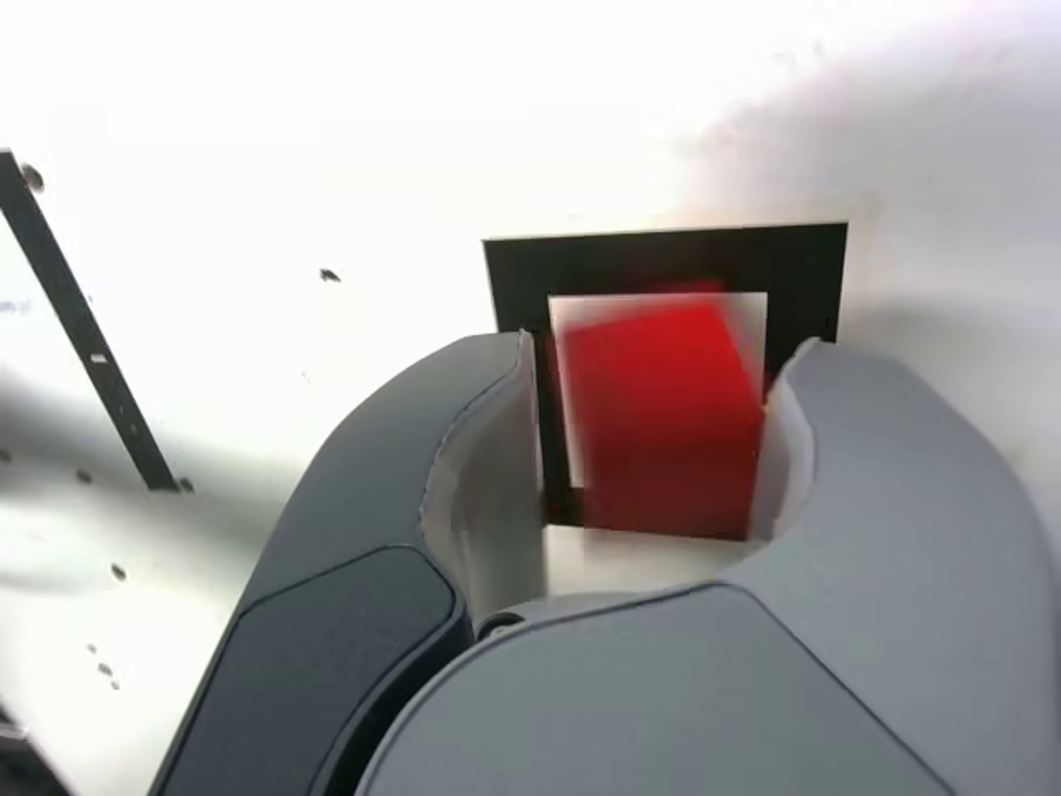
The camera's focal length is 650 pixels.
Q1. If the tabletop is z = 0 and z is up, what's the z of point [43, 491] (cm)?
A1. Approx. 0.0cm

